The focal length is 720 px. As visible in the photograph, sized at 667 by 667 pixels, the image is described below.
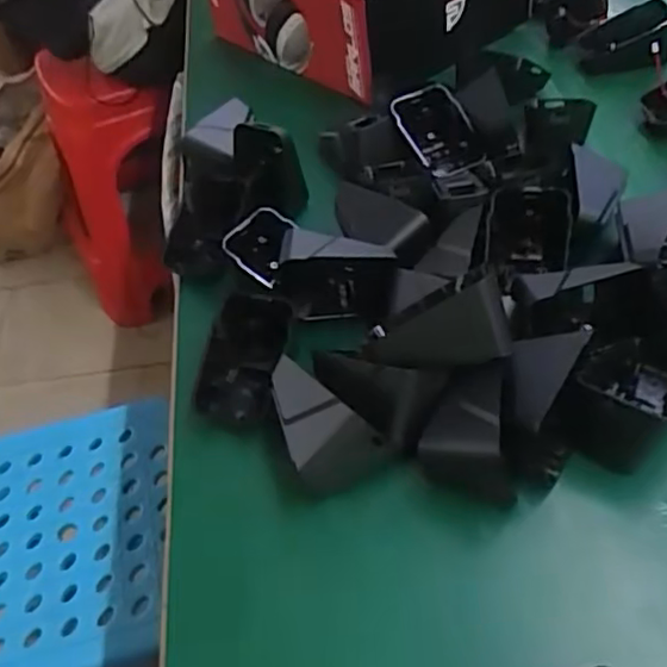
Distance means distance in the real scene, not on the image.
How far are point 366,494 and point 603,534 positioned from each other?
0.339ft

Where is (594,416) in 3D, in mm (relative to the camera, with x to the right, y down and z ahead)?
(117, 38, 329)

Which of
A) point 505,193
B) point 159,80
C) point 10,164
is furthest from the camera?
point 10,164

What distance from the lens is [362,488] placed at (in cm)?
33.6

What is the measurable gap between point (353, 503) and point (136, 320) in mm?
1290

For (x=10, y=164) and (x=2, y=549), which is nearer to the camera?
(x=2, y=549)

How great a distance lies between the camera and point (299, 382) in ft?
1.115

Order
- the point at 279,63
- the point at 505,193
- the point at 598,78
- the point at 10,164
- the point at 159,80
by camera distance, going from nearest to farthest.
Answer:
1. the point at 505,193
2. the point at 598,78
3. the point at 279,63
4. the point at 159,80
5. the point at 10,164

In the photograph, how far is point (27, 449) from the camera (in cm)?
73.3

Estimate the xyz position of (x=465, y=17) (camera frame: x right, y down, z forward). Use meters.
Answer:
(0.106, -0.256, 0.596)

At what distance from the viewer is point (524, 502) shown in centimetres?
32.3

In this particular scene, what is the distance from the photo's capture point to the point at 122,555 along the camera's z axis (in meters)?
0.648

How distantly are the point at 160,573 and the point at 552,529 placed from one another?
0.429m

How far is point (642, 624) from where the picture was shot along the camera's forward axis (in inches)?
11.25

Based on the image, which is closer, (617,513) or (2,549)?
(617,513)

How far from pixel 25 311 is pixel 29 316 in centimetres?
1.7

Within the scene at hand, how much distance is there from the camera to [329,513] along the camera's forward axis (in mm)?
330

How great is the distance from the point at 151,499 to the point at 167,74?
2.849 feet

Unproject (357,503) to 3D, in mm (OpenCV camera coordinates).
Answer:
(11, 79, 332)

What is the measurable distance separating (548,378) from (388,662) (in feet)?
0.454

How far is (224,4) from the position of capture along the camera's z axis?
674 millimetres

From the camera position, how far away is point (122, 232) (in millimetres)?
1432

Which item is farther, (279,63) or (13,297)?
(13,297)
